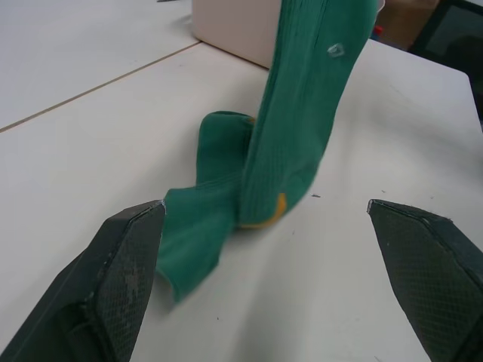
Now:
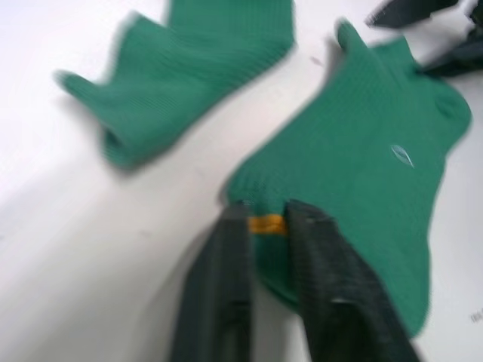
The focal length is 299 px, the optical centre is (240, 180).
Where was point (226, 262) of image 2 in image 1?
on the gripper
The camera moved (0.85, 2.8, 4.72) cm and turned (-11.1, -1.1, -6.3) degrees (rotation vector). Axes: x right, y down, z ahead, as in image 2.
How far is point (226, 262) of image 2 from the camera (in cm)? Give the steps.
In image 1: it moves with the camera, so can't triangulate
Depth by eye ~ 6.8 cm
